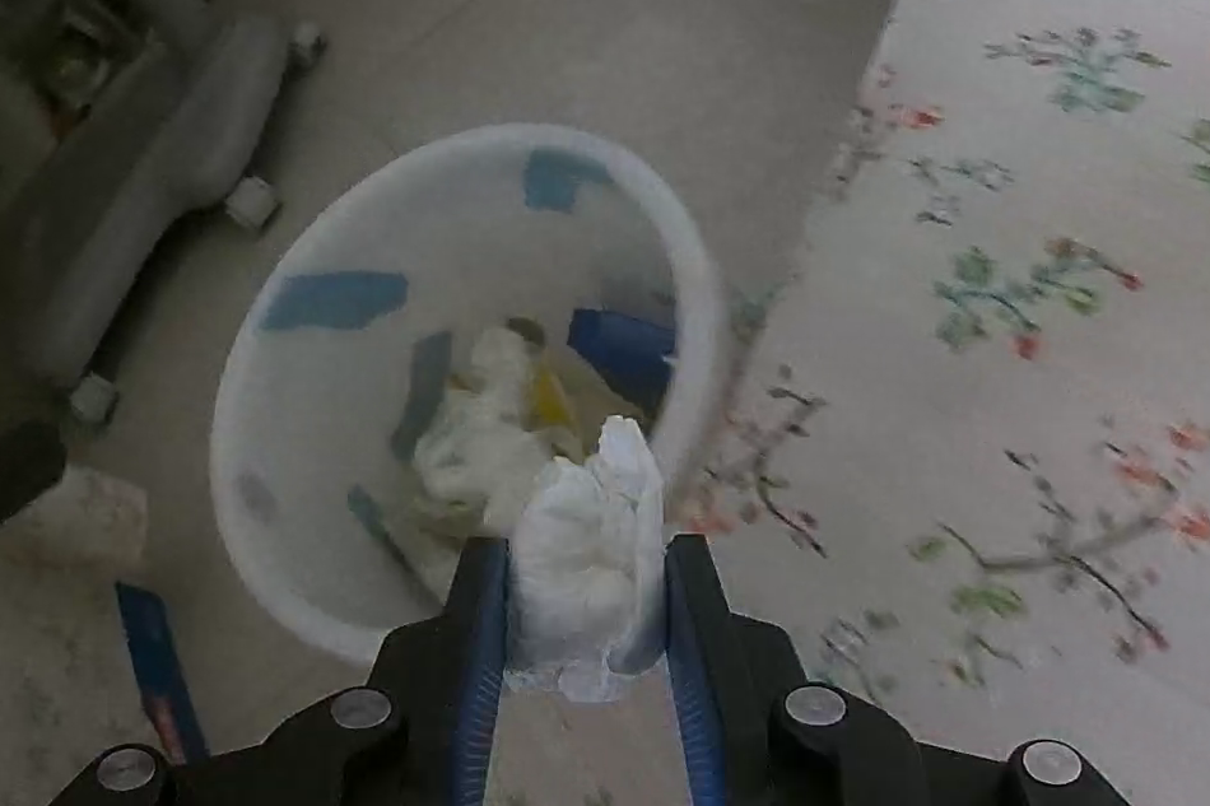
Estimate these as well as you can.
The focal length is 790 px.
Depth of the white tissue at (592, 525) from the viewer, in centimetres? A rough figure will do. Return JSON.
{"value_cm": 12}
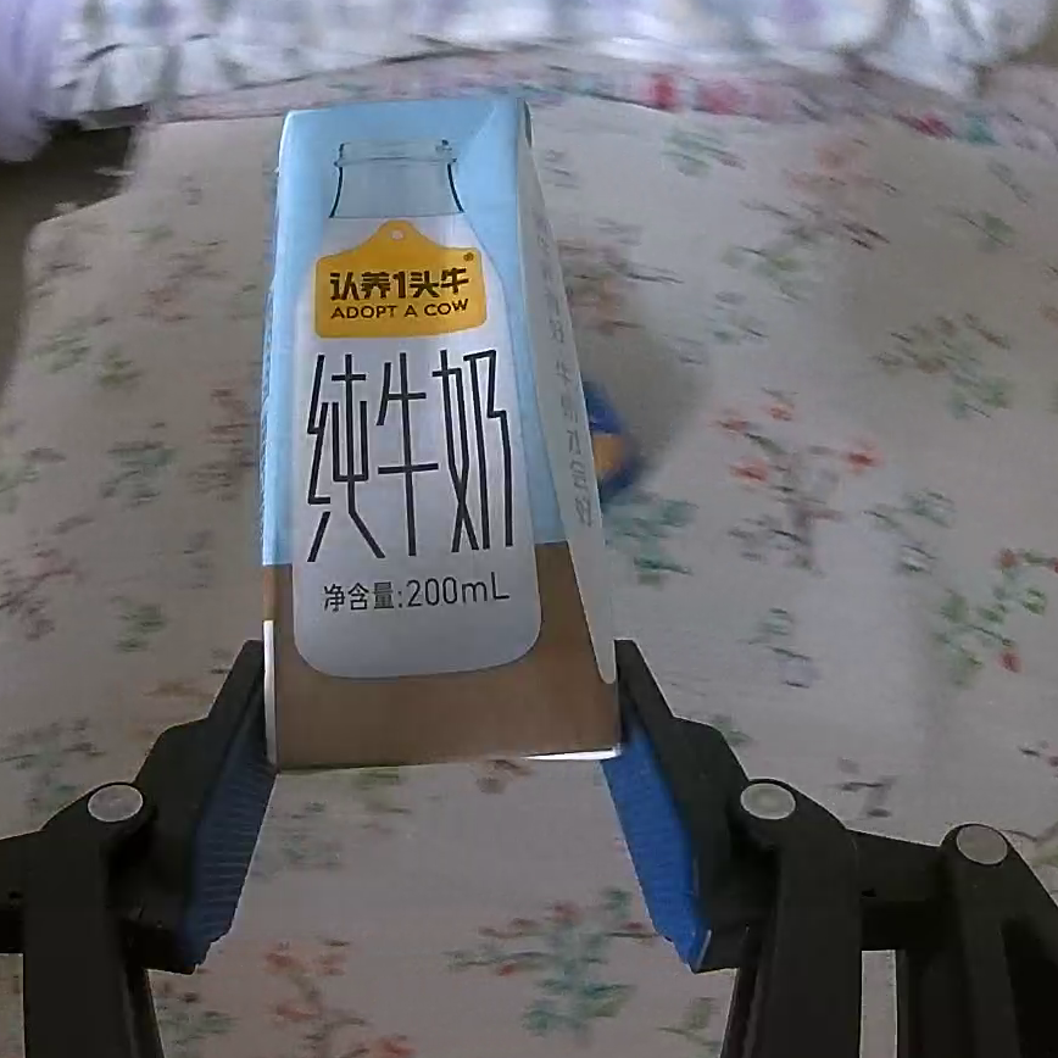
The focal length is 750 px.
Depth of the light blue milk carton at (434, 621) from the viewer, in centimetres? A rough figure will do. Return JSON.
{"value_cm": 10}
